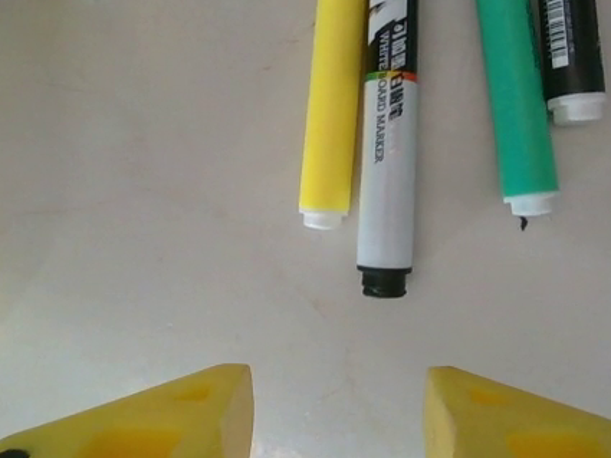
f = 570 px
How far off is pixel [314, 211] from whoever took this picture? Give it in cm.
17.2cm
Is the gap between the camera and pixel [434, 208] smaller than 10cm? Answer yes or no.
No
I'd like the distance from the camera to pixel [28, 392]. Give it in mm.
215mm
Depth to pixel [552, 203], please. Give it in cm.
15.9cm
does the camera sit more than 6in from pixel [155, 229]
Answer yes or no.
Yes
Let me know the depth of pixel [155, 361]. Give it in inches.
7.9in
